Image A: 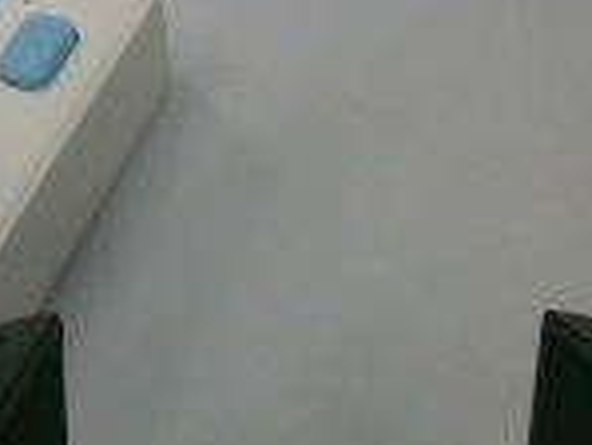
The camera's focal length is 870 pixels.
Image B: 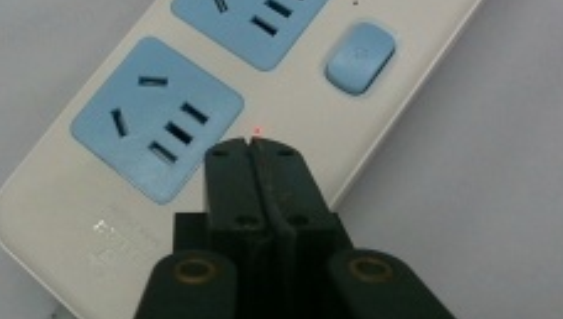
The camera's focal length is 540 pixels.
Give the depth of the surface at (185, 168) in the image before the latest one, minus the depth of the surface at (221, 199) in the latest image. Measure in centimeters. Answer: 11.2 centimeters
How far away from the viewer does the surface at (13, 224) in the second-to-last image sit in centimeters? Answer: 15.5 centimeters
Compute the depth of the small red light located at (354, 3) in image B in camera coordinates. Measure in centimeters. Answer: 14.1 centimeters
